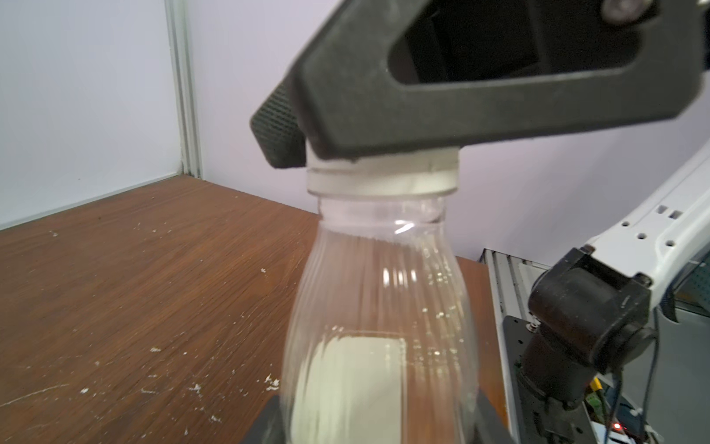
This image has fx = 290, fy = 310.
Prompt: Verify: the spot at 269,39 has smaller depth from the camera than the spot at 650,295.
Response: No

Prompt: How far does the camera sit from the spot at 26,21 (centimetres)? Round it. Write numbers in words.
Response: Forty-three centimetres

Prompt: Pick the nearer of the spot at 213,226 and the spot at 277,357.
Response: The spot at 277,357

Prompt: Between the spot at 226,186 and the spot at 689,231, which is further from where the shot was taken?
Response: The spot at 226,186

